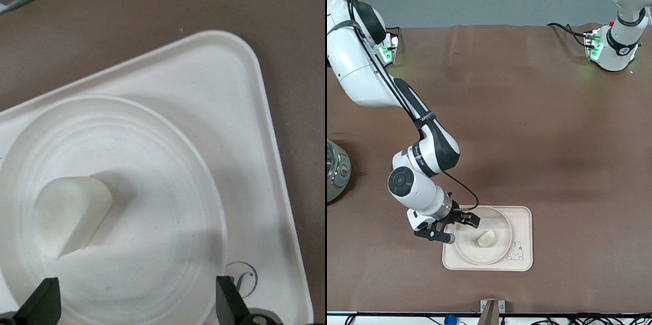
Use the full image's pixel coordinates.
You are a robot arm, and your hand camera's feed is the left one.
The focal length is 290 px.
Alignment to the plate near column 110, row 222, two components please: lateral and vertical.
25 mm left and 17 mm up
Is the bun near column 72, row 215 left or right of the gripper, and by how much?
46 mm left
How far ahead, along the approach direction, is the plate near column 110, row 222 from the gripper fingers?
68 mm
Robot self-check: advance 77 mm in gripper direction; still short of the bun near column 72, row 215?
nope
